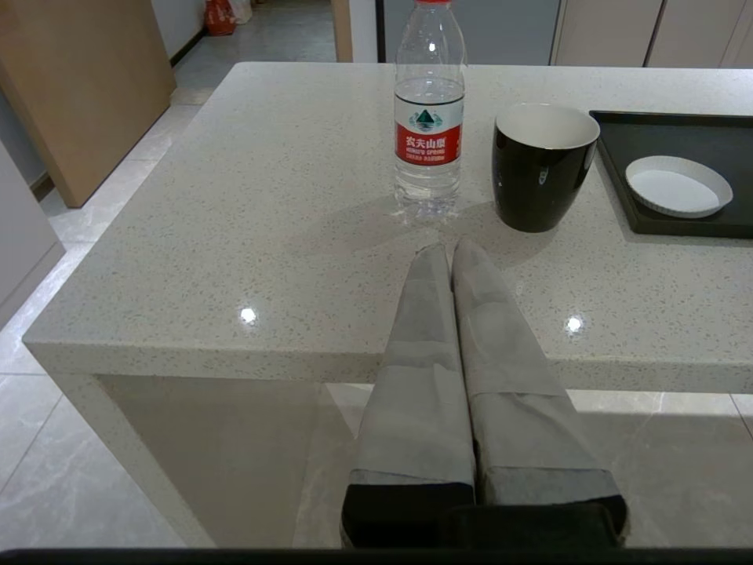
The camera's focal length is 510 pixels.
Input: Which way, right or left, should the robot turn its wrist to bring the mug to the middle of the picture?
(a) right
(b) left
Output: a
Input: With a dark bar growing down from the image's top, would the mug stay uncovered longer than the bottle at (431, 49)?
(a) no
(b) yes
Output: b
Input: If a flashlight at the mug were aimed straight at the bottle at (431, 49), which way across the photo would its beam point, right or left?
(a) right
(b) left
Output: b
Input: If you crop this photo a little at a time from the bottom edge, which of the mug or the bottle at (431, 49) gets cut off first?
(a) the mug
(b) the bottle
Output: a
